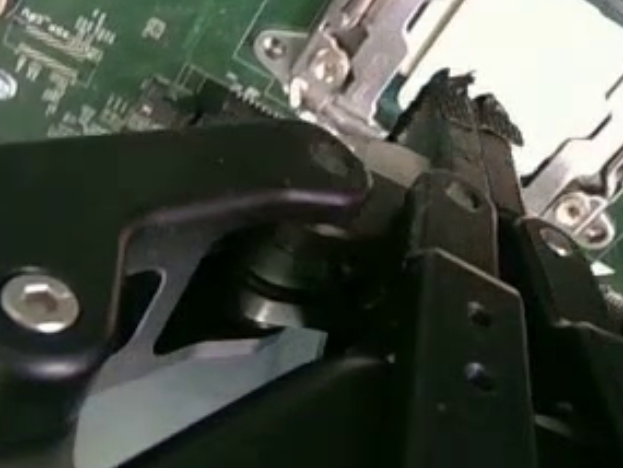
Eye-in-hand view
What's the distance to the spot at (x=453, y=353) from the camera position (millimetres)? 84 mm.
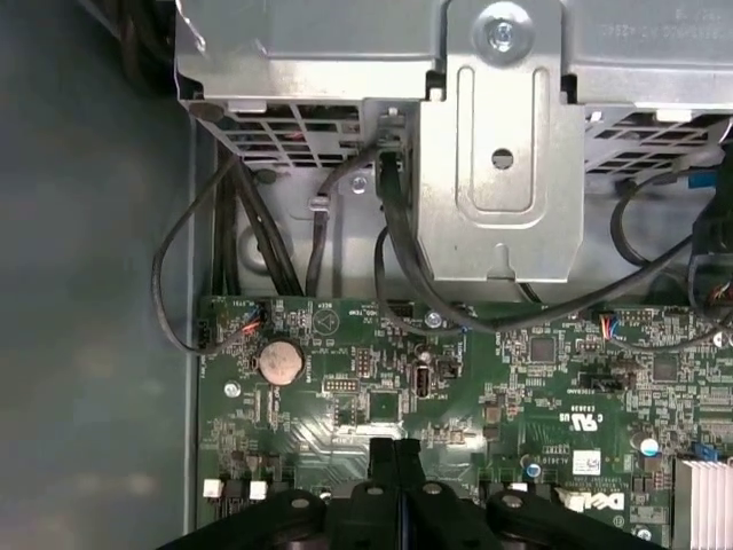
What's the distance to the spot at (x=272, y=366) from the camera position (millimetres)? 209 mm.
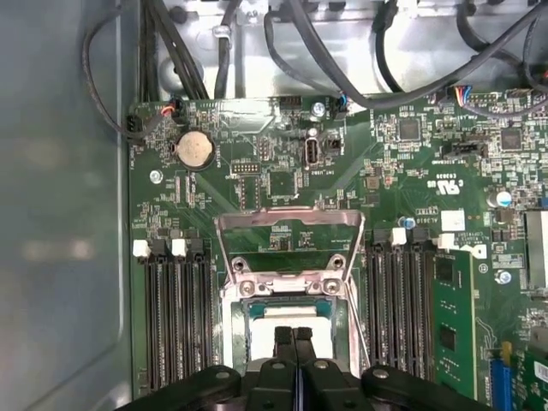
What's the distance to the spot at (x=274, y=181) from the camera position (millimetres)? 194 mm.
